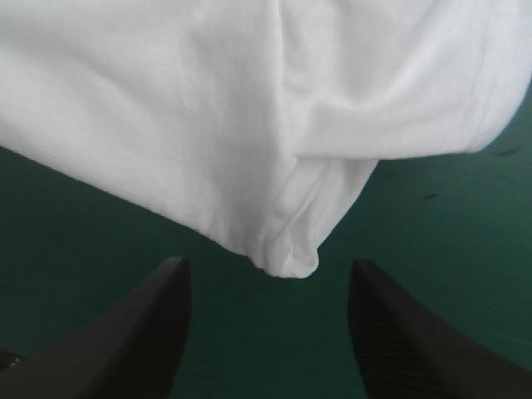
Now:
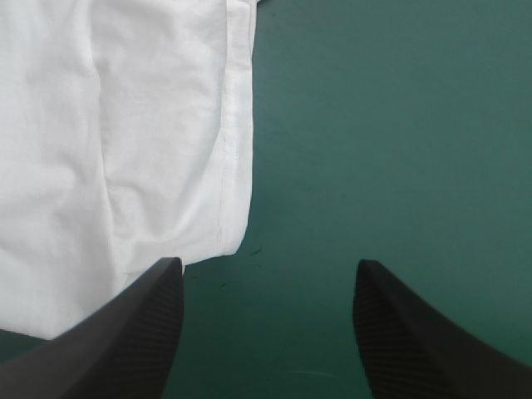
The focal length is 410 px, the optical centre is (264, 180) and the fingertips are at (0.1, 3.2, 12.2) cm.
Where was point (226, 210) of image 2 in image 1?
[491, 69]
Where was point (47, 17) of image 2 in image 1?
out of view
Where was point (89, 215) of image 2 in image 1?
[243, 44]
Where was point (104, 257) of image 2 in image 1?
[262, 121]
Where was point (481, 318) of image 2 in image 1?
out of view
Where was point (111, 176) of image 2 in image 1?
out of view
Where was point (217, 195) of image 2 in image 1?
[478, 34]
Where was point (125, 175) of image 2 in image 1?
out of view
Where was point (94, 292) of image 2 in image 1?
[240, 172]
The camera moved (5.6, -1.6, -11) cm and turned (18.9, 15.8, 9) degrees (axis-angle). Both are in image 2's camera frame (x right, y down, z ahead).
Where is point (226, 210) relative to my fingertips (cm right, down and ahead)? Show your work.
Match in image 1: (491, 69)
Lens distortion: small
Without the rotation = (491, 69) rotated by (-18.9, -15.8, -9) degrees = (347, 190)
Disparity in x = 347 - 226 = 121 px
Pixels from centre = 347 - 264 = 83 px
Depth = (focal length · move right - pixels from centre · move ahead) / disparity = (410 · 5.6 - 83 · (-11)) / 121 = (2296 - (-913)) / 121 = 3209 / 121 = 26.5 cm
Right of the camera = (x - centre x) · depth / focal length = (226 - 264) · 26.5 / 410 = -2.5 cm
Down from the camera = (y - centre y) · depth / focal length = (210 - 180) · 26.5 / 410 = 1.9 cm
From the fingertips = (right, down, depth) - fingertips = (-2.5, 1.9, 26.5) - (0.1, 3.2, 12.2) = (-2.6, -1.3, 14.3) cm
If I closed now, would that point be between the fingertips? no
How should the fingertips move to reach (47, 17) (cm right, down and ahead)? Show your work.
Match in image 1: out of view, so can't triangulate
Depth ≈ 24.7 cm
Right of the camera ≈ -12.9 cm
Down from the camera ≈ -9.7 cm
From the fingertips = (right, down, depth) - fingertips = (-12.9, -9.7, 24.7) - (0.1, 3.2, 12.2) = (-13.0, -12.9, 12.5) cm
If I closed now, would that point be between the fingertips? no
